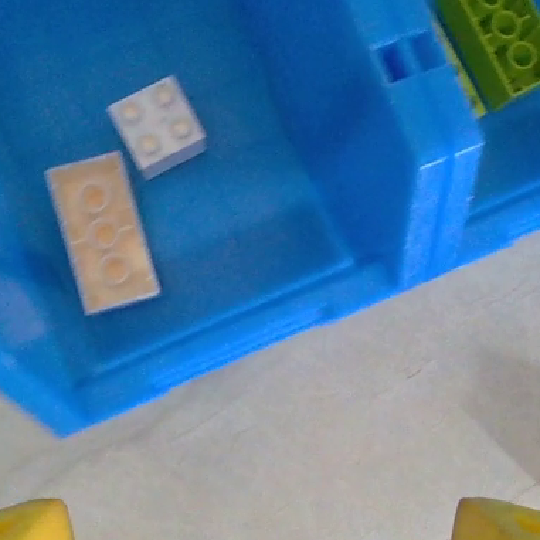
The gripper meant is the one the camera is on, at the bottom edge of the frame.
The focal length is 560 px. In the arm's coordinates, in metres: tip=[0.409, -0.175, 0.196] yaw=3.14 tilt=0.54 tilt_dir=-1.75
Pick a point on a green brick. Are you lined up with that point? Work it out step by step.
Green brick: pixel (505, 31)
Spot straight below the gripper: (222, 421)
Gap right in the picture ≈ 0.136 m
Gap up in the picture ≈ 0.185 m
Picture right, in the arm's axes = (cos(yaw), sin(yaw)) = (cos(3.14), sin(3.14)) = (-1.000, 0.002)
Picture up, in the arm's axes = (-sin(yaw), cos(yaw)) = (-0.002, -1.000)
Move = gap right * picture right + gap up * picture up = 0.136 * (-1.000, 0.002) + 0.185 * (-0.002, -1.000) = (-0.136, -0.185) m
New position = tip + move = (0.409, -0.175) + (-0.136, -0.185) = (0.273, -0.360) m
Distance to move = sqrt((-0.136)^2 + (-0.185)^2) = 0.230 m
Lined up (within 0.02 m)? 0.230 >= 0.02, so no
